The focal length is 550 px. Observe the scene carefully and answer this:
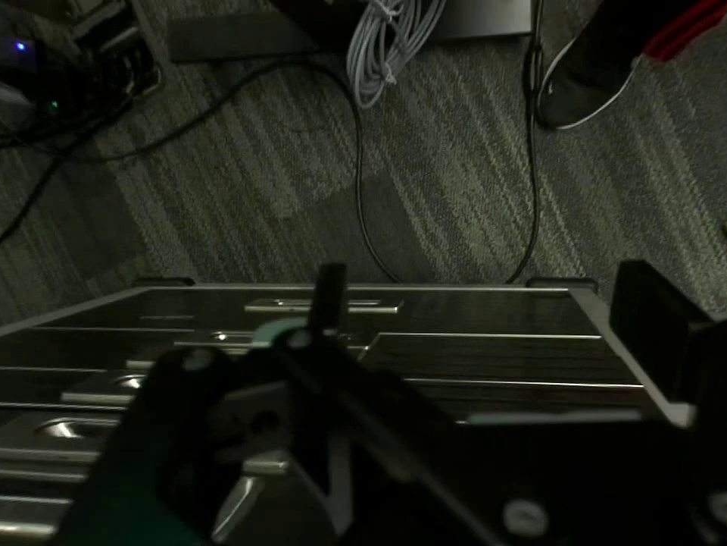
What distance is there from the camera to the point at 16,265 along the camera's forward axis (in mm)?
1235

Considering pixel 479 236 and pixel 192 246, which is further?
pixel 192 246

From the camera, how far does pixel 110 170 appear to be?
1.142 m

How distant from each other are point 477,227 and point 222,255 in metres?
0.501

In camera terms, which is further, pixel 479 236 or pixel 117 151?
pixel 117 151

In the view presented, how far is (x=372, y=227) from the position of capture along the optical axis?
3.377ft

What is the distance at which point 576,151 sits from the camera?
0.918 meters

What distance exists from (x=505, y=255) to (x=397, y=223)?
8.11 inches

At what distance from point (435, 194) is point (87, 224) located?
719mm

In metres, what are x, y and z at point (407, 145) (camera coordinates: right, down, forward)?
(0.079, -0.230, 0.990)

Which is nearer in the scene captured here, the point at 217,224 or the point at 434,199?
the point at 434,199

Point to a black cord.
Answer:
(358, 160)

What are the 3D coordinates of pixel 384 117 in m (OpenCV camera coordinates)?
(0.038, -0.280, 0.991)

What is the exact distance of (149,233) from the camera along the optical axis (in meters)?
1.144

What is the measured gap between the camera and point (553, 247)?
0.952m

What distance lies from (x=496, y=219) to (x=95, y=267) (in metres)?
0.822

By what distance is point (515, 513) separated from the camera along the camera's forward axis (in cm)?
6.9

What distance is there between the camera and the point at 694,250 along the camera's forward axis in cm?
90.0
